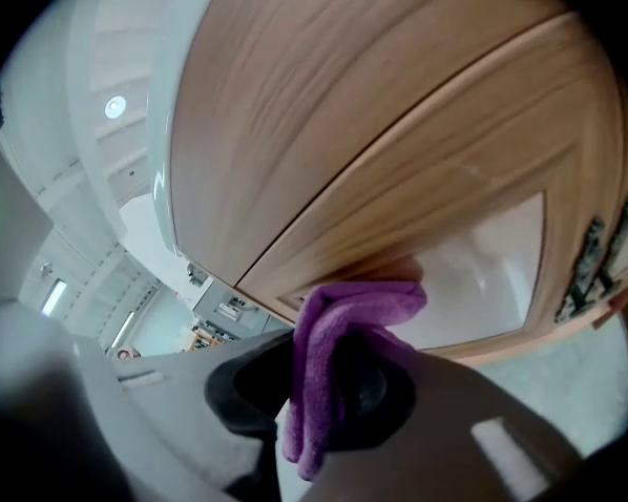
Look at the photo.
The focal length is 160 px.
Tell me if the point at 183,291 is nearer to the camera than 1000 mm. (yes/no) No.
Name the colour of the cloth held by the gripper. Purple
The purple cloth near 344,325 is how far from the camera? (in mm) 87 mm.
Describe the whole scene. A gripper holds a soft cloth against a wooden cabinet door with a pale inset panel and an ornate dark metal handle. The view is tilted, and behind the cabinet is a large white room with ceiling lights and some cluttered equipment in the distance.
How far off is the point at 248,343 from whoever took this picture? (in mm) 78 mm.
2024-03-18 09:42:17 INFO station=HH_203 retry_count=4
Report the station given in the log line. HH_203
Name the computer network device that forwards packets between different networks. A router
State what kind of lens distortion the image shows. Wide-angle fisheye distortion
